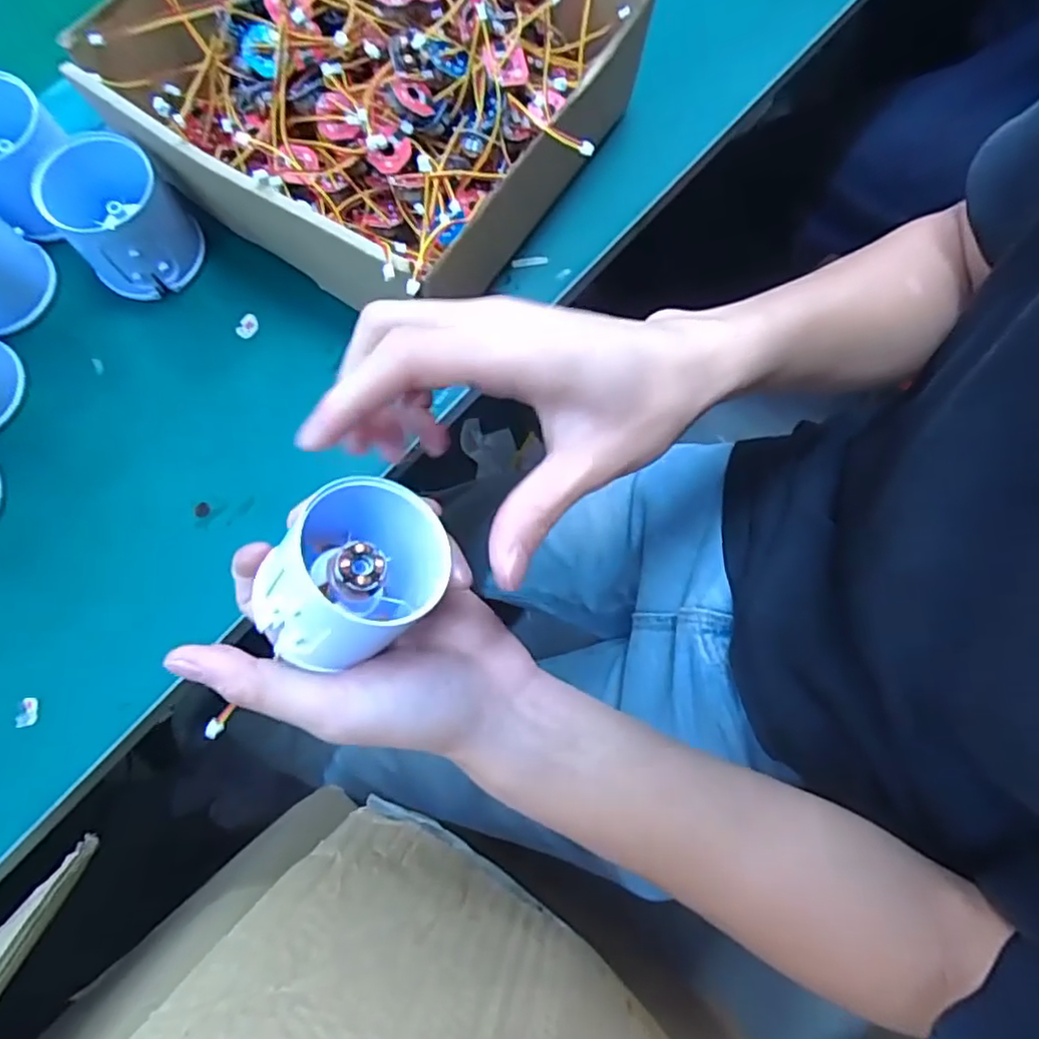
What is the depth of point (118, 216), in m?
0.291
